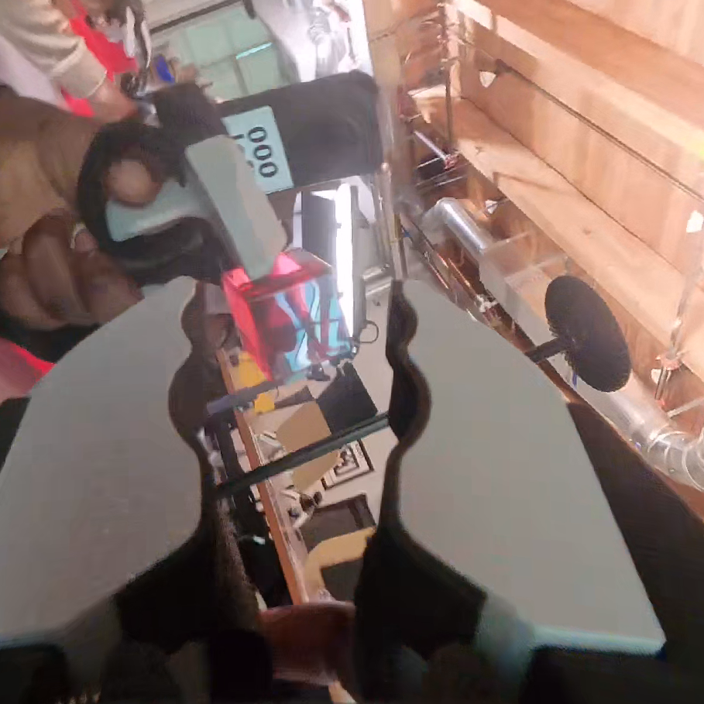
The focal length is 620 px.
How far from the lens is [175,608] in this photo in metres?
0.071

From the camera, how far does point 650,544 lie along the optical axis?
0.076 meters

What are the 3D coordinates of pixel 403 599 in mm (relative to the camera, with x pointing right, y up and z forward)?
(5, -29, 76)

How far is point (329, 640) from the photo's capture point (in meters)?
0.120

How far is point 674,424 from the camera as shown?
12.110 feet

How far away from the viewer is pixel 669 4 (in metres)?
3.246

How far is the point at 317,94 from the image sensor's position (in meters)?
0.269

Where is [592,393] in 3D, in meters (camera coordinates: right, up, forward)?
(1.449, -0.240, 4.001)

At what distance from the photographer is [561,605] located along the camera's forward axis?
0.069 m

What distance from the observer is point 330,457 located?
7.910 ft

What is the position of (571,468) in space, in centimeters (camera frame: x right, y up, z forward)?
(2.8, -1.5, 8.5)

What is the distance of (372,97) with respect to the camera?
273mm
